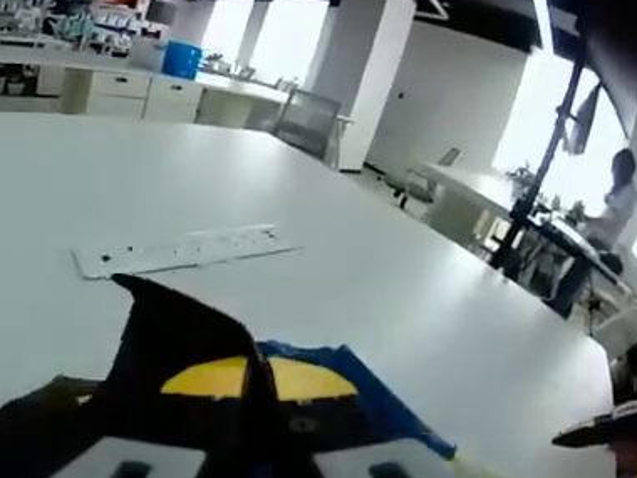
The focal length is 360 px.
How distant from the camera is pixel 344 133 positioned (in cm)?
434.7

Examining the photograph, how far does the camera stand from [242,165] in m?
0.744

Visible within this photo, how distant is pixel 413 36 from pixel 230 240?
18.376ft

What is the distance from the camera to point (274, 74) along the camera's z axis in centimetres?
550.0

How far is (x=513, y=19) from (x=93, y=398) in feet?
17.289

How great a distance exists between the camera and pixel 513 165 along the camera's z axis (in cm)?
426.1

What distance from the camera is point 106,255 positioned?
309mm

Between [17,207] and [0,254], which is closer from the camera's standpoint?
[0,254]

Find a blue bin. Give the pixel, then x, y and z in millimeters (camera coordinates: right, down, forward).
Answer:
(181, 59), at (-969, -1323, 2218)

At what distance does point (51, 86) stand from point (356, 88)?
3.968 m

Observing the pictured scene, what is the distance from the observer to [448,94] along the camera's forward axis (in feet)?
15.184

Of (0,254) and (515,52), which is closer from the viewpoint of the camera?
(0,254)

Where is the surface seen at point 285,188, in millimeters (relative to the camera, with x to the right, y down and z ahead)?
(-65, -100, 700)

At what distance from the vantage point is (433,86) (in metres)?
4.736

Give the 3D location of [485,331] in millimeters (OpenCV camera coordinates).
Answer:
(249, 136, 467)

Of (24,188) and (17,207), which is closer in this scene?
(17,207)

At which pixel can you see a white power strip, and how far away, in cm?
(185, 250), 37.7 cm

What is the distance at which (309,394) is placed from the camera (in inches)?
3.46

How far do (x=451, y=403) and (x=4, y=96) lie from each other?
16.385ft
